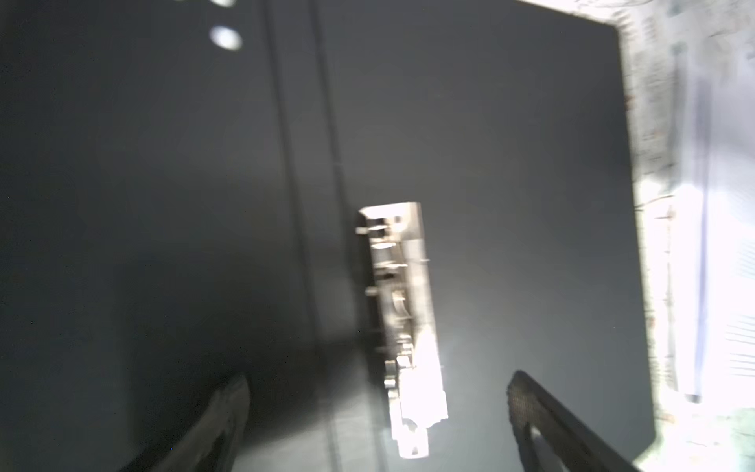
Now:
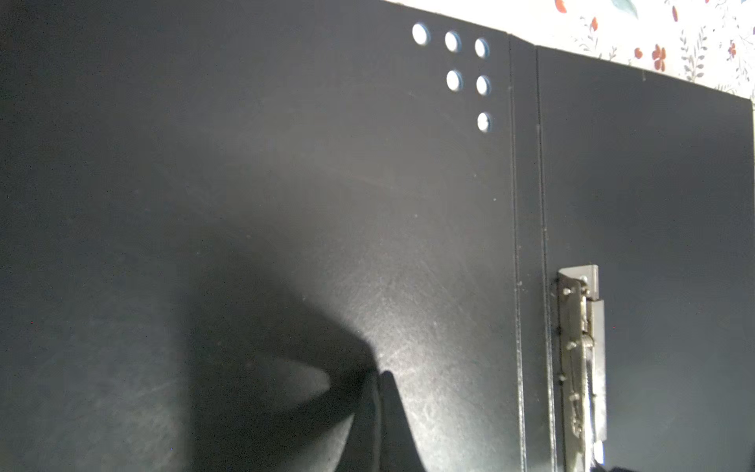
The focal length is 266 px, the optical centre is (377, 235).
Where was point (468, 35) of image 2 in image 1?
out of view
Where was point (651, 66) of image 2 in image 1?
out of view
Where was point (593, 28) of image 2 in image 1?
out of view
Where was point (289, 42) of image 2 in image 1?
out of view
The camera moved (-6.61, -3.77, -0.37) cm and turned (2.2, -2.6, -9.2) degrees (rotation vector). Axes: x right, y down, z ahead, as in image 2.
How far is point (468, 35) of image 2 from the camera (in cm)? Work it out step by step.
In image 1: out of view, so can't triangulate
Depth by eye ≈ 11.4 cm
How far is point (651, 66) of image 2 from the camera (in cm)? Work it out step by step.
In image 1: out of view, so can't triangulate
Depth by eye ≈ 16.5 cm
